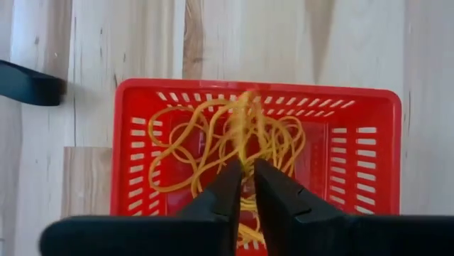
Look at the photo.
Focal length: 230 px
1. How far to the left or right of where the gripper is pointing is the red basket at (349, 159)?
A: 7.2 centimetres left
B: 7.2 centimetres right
B
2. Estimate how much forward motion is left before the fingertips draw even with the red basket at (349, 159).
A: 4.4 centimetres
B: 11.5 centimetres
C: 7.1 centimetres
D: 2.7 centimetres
A
